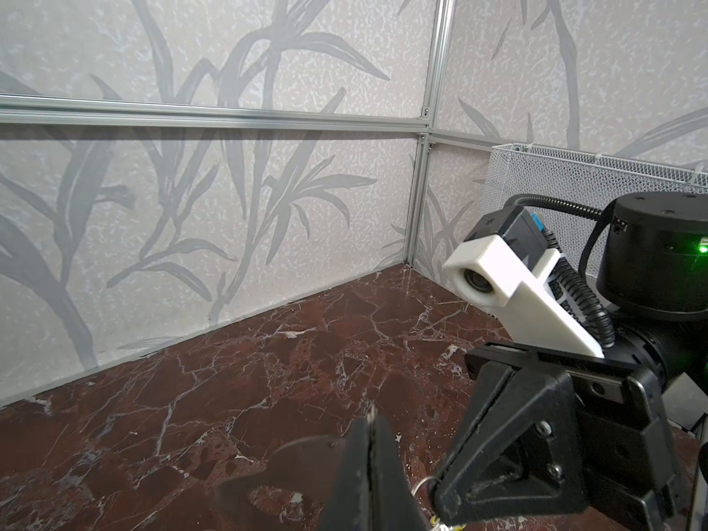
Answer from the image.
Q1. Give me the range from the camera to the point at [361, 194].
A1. approximately 80.2 centimeters

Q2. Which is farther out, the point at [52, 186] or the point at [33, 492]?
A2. the point at [52, 186]

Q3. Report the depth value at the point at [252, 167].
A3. approximately 61.1 centimeters

